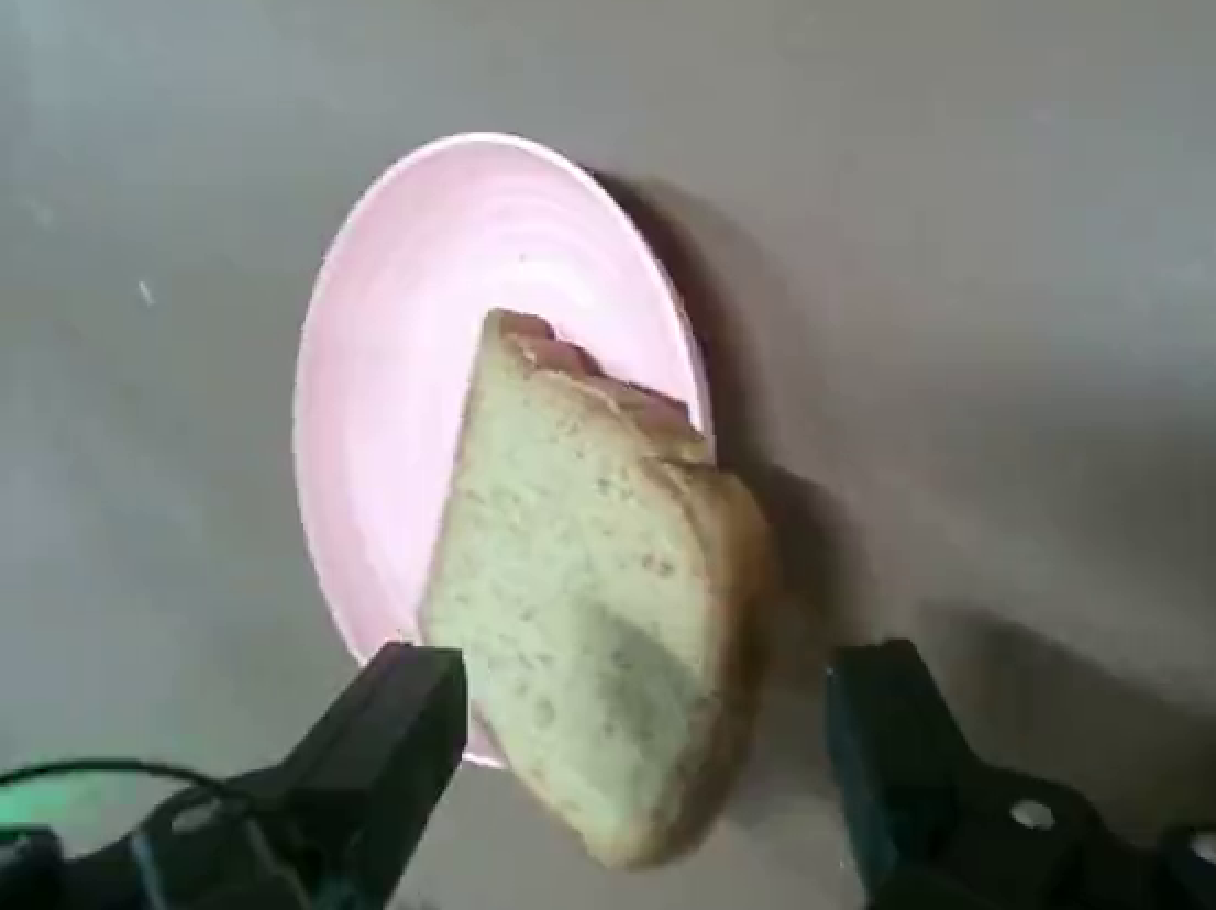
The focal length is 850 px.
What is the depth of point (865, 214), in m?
0.215
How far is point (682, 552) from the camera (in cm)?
18.6
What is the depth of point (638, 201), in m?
0.260
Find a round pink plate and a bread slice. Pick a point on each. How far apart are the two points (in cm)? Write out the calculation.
Round pink plate: pixel (482, 223), depth ≈ 28.4 cm
Bread slice: pixel (599, 574), depth ≈ 20.8 cm
Gap across the image ≈ 11.2 cm
Depth gap = 28.4 - 20.8 = 7.6 cm
Distance = √(gap across the image² + depth gap²) = √(11.2² + 7.6²) = 13.5 cm
